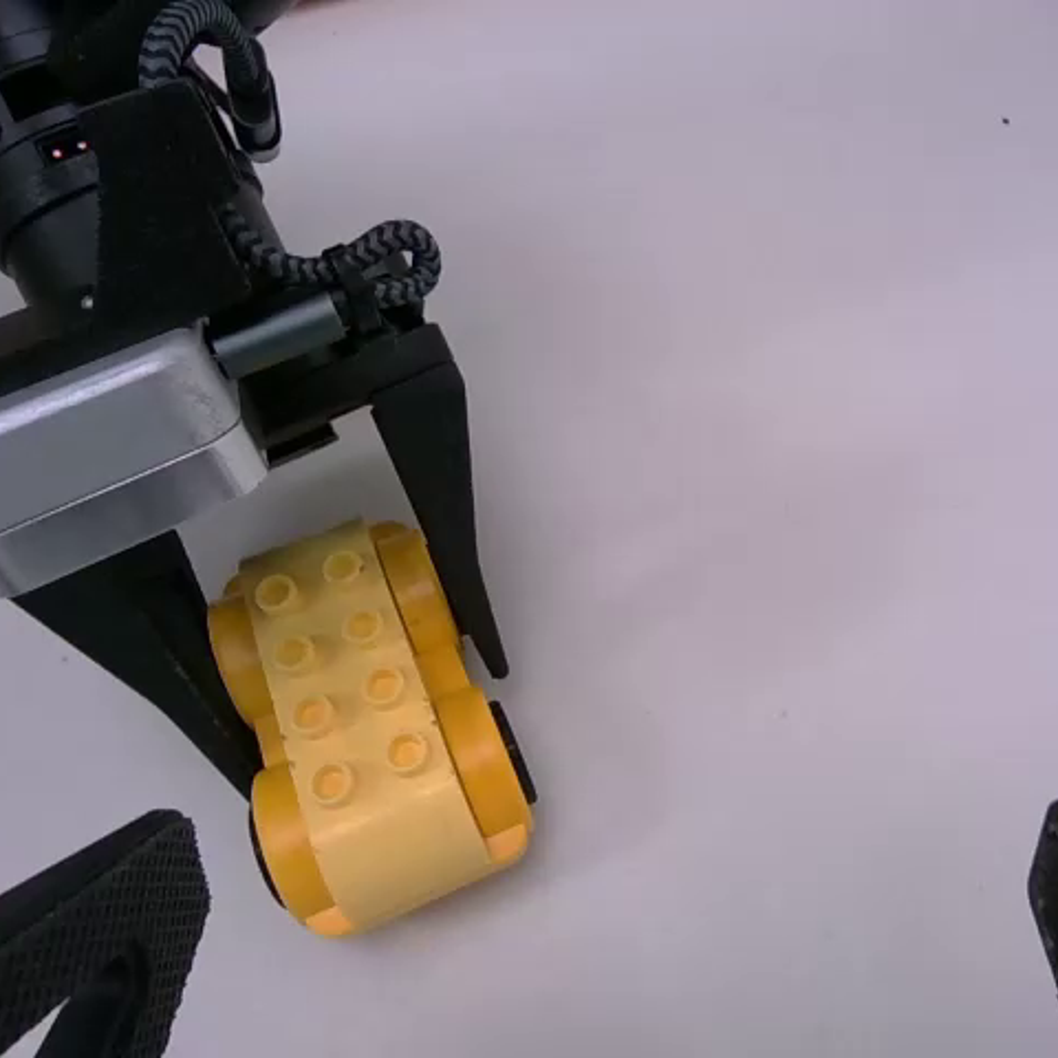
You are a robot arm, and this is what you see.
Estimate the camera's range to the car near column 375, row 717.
19.1 centimeters

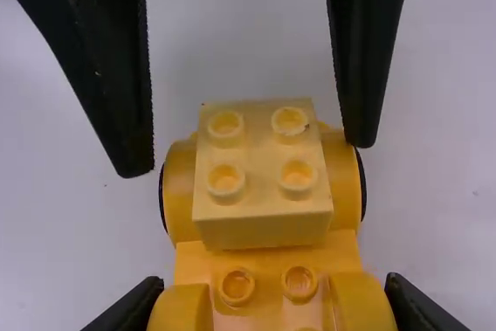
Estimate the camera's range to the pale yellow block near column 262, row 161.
8.5 centimeters

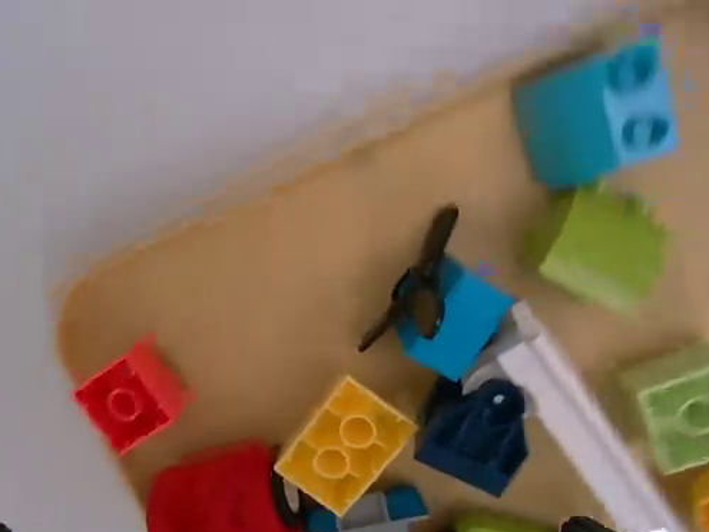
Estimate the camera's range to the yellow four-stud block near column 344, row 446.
21.2 centimeters

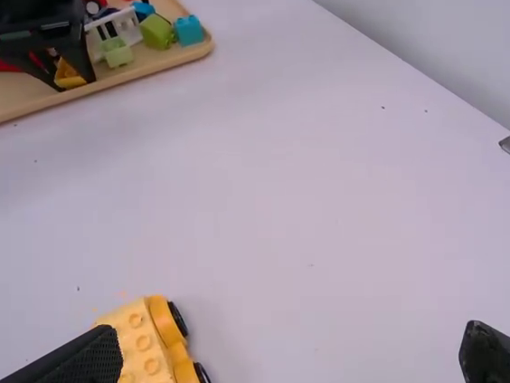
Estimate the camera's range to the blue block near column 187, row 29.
46.9 centimeters

